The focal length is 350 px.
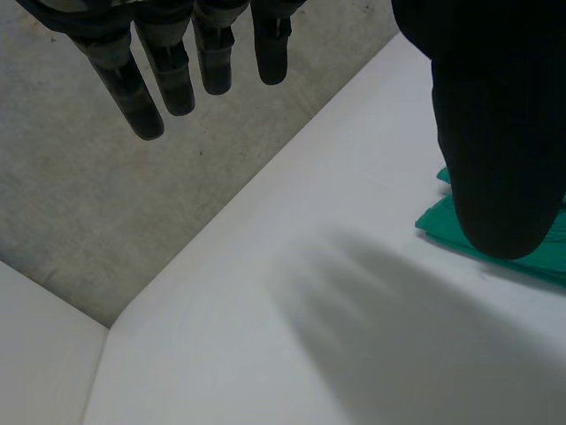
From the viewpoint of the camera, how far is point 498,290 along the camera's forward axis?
0.640ft

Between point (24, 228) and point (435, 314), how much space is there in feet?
2.103

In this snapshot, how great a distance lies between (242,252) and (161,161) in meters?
0.265

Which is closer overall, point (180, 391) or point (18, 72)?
point (180, 391)

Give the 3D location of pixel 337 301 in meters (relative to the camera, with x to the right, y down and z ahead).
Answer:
(0.043, 0.068, 0.276)

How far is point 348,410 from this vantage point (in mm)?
204

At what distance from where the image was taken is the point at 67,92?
1.794ft

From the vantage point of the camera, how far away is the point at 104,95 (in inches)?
22.16

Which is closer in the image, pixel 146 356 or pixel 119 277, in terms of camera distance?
pixel 146 356

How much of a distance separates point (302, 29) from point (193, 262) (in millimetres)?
460

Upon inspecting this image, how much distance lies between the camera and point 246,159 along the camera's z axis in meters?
0.660

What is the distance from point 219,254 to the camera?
513 mm

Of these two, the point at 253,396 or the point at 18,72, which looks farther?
the point at 18,72

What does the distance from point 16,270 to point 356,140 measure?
1.952 ft

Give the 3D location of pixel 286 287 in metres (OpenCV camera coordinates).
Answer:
(0.002, 0.070, 0.337)

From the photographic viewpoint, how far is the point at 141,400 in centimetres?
37.3

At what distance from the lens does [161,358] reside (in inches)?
16.19

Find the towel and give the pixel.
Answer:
(531, 268)
